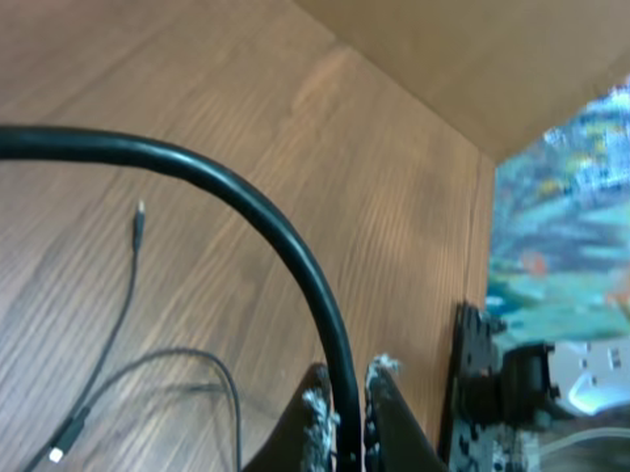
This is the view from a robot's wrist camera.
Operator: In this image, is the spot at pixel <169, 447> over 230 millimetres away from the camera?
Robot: Yes
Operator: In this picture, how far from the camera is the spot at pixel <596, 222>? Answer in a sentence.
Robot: The distance from the camera to the spot at pixel <596, 222> is 952 millimetres.
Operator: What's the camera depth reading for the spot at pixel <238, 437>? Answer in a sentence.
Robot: The z-distance from the camera to the spot at pixel <238, 437> is 424 millimetres.
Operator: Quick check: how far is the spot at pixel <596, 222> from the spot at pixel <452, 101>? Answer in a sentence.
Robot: The direct distance between the spot at pixel <596, 222> and the spot at pixel <452, 101> works out to 477 millimetres.
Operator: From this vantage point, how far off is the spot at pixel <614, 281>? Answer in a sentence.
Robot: From the viewpoint of this photo, the spot at pixel <614, 281> is 1074 millimetres away.
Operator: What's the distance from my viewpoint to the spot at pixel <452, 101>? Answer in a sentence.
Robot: The distance from the camera to the spot at pixel <452, 101> is 834 millimetres.
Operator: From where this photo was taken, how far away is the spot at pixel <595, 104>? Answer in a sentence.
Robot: In camera coordinates, the spot at pixel <595, 104> has a depth of 753 millimetres.
